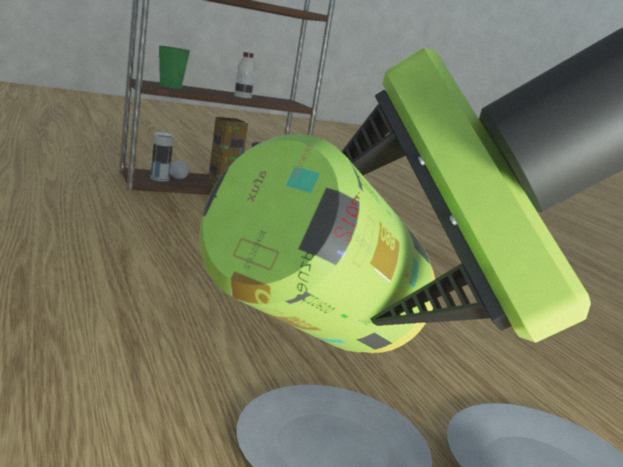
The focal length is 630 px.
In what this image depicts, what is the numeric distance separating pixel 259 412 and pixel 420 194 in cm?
163.1

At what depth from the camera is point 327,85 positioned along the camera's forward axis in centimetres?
401.2

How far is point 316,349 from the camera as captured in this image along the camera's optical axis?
39.59 inches

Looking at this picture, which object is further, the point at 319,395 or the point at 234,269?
the point at 319,395

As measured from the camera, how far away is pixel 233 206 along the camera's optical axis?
257mm

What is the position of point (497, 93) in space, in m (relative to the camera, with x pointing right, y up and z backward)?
(1.339, 1.008, -4.527)

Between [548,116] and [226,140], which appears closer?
[548,116]

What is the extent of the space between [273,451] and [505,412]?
1.151 feet

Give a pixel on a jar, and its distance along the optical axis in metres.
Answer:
(311, 244), 0.234 metres

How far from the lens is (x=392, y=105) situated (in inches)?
11.98

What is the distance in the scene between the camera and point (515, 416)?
879mm

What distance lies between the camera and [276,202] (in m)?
0.248

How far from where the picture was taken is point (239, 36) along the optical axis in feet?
12.148

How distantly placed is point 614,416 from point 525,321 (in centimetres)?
84.7

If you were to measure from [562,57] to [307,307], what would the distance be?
495.0 centimetres

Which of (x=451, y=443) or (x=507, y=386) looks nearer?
(x=451, y=443)

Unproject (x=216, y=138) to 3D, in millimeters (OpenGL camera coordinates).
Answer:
(-275, 277, -1824)

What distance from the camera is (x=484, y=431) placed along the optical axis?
33.08 inches
